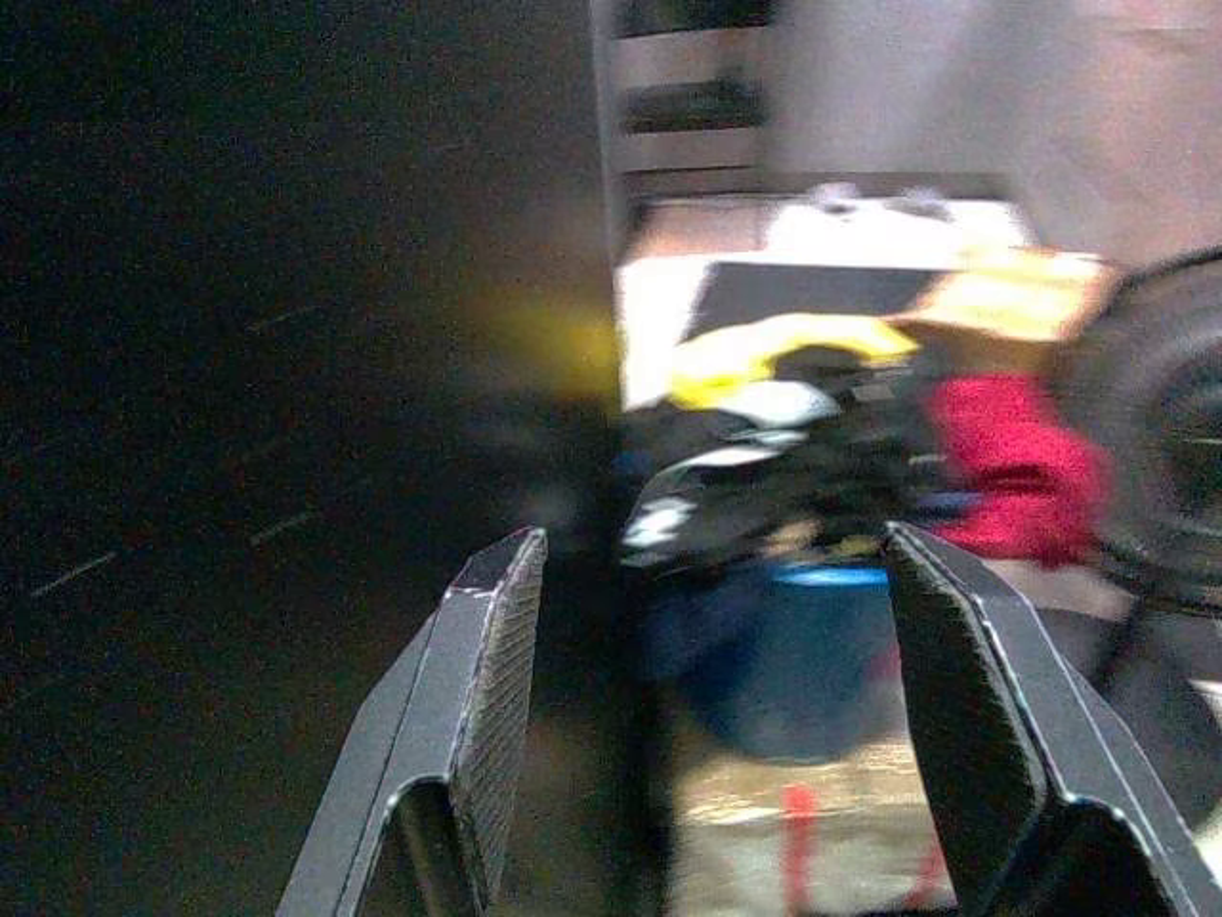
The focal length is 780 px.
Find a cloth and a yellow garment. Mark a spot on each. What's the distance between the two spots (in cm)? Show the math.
Cloth: at (1037, 476), depth: about 49.2 cm
Yellow garment: at (718, 362), depth: about 63.7 cm
Difference across the image: about 20.5 cm
Depth difference = 63.7 - 49.2 = 14.5 cm
Straight-line distance = sqrt(difference across the image^2 + depth difference^2) = sqrt(20.5^2 + 14.5^2) = 25.1 cm
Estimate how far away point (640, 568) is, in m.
0.48
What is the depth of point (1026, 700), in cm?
7.3
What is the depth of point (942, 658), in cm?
8.8
